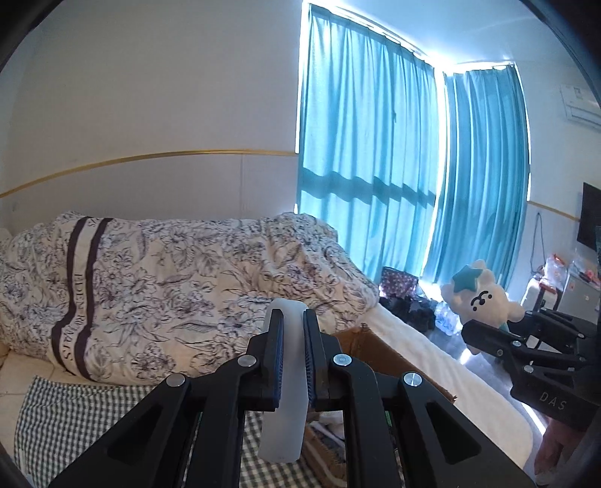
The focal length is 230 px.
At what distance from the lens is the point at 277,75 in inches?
40.84

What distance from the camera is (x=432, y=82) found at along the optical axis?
1.452m

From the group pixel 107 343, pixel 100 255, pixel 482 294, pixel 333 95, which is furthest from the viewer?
pixel 333 95

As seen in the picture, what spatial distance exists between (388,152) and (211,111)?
1.312 meters

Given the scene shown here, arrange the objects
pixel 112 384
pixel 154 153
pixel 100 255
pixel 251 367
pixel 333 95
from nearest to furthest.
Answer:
pixel 251 367
pixel 112 384
pixel 100 255
pixel 154 153
pixel 333 95

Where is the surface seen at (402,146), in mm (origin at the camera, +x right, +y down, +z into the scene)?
(910, -916, 1588)

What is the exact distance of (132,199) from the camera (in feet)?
3.218

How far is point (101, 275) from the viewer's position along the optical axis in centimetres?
58.1

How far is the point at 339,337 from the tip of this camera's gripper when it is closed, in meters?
0.373

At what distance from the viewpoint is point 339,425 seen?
12.51 inches

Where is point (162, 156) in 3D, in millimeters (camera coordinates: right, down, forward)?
(-667, -523, 984)

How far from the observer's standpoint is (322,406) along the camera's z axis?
6.3 centimetres

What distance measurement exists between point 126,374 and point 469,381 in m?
0.889

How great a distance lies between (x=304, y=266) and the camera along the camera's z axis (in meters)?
0.739

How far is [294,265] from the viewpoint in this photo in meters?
0.738

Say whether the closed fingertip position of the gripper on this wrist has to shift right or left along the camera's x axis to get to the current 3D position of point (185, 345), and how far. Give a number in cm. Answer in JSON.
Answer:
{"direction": "left", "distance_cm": 25.7}

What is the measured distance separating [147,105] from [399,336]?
153.9 centimetres

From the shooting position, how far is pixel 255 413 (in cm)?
41.8

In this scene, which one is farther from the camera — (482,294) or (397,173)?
(397,173)

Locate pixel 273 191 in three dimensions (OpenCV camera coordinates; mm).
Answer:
(-103, -380, 1287)

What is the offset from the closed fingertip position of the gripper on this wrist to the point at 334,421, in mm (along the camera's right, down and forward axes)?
(76, 250, 194)

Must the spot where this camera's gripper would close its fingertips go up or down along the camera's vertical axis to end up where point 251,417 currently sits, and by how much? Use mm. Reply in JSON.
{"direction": "down", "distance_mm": 308}

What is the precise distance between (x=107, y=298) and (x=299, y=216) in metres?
0.797

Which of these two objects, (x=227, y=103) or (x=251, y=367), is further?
(x=227, y=103)

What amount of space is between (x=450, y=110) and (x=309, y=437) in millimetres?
2622

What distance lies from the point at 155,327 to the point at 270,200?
0.958m

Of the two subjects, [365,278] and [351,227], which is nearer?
[365,278]
